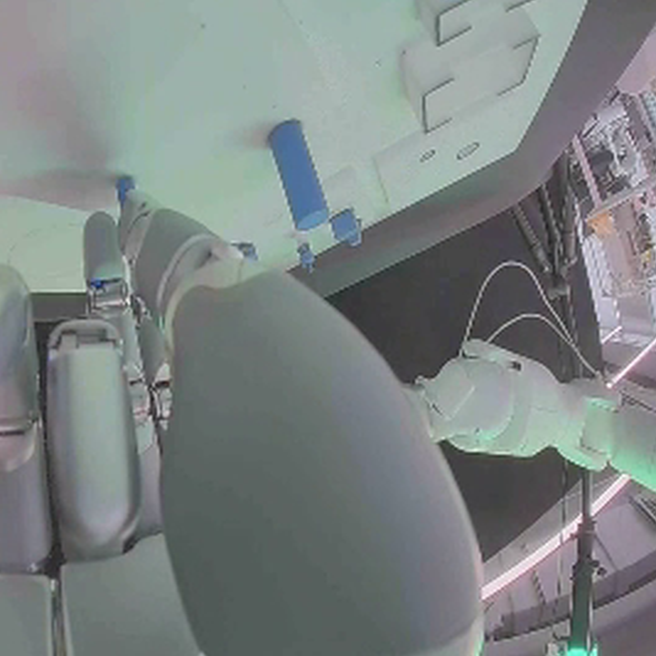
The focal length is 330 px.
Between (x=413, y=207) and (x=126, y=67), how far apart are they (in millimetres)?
373

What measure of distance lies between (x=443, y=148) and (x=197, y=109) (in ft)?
0.668

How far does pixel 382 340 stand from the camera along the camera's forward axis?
0.843 m

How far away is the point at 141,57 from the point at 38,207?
0.284 ft

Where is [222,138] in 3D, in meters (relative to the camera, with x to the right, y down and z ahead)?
(-0.048, -0.075, 0.146)

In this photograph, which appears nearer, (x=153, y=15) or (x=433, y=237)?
(x=153, y=15)

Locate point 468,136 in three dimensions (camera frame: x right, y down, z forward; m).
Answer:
(0.120, -0.121, 0.251)

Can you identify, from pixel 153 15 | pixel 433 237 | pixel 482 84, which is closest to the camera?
pixel 153 15

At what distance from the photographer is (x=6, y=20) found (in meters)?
0.044

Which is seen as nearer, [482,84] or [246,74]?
[246,74]

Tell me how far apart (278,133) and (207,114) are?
0.033 meters

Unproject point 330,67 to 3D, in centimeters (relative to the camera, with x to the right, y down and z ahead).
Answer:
(0.6, -9.4, 13.5)

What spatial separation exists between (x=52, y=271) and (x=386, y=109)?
0.768 feet

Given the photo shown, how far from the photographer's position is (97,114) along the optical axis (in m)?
0.093

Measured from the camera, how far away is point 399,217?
0.430m

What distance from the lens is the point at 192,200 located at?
0.597 ft

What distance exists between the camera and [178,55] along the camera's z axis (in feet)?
0.302

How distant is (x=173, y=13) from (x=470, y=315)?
2.674 ft

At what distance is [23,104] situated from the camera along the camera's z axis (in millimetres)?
68

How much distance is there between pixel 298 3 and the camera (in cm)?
9.7

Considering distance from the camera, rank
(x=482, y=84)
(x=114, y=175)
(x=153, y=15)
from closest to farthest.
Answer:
1. (x=153, y=15)
2. (x=114, y=175)
3. (x=482, y=84)

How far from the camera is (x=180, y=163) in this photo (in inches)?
5.79
